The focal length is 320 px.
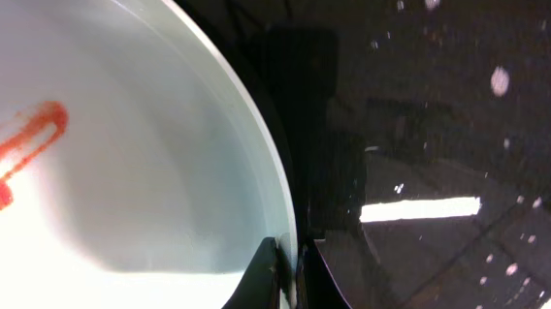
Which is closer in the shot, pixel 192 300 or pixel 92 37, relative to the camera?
pixel 92 37

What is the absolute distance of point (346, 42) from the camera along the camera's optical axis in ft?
0.303

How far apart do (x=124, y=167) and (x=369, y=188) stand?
0.083 m

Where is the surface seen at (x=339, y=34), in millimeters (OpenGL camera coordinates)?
(19, 36, -92)

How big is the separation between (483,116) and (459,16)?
32 millimetres

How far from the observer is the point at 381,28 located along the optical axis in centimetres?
9.1

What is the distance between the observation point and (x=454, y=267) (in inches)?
4.34

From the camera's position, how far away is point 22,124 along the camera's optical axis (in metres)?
0.104

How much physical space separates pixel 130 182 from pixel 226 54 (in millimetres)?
55

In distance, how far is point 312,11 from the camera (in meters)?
0.090

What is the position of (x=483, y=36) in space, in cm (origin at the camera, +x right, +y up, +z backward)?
(6.2, 3.5, -9.0)

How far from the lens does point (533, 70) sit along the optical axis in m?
0.092

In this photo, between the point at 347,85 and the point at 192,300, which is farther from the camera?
the point at 192,300

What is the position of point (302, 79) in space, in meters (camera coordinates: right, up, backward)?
(0.008, 0.023, -0.095)

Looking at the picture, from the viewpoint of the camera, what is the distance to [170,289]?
11.9cm

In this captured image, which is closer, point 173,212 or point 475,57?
point 475,57

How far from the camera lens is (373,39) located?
92 millimetres

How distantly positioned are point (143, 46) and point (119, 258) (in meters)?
0.076

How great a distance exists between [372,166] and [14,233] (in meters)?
0.129

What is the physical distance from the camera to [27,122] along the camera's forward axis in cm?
10.4

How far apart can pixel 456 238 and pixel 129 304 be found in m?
0.123
